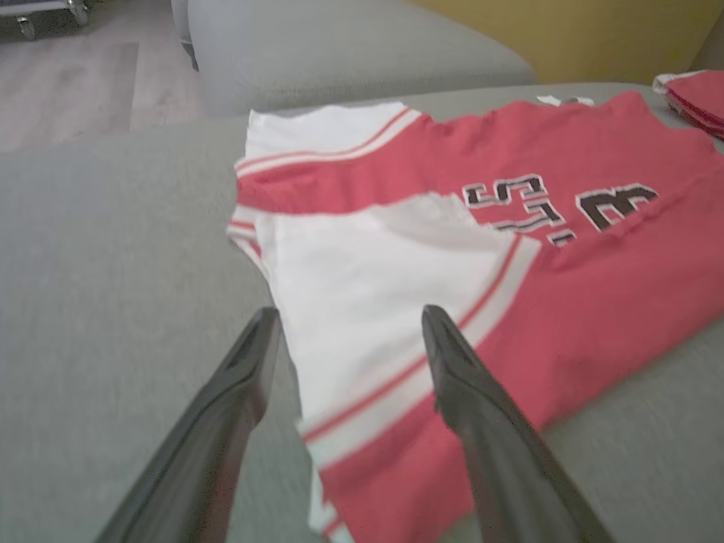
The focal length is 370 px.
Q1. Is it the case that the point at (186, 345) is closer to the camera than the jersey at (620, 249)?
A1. Yes

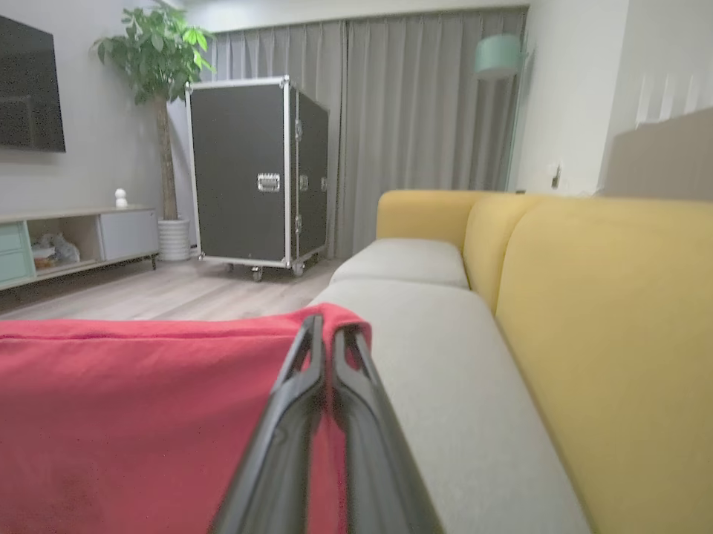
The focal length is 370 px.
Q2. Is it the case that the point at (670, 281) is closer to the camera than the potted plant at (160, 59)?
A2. Yes

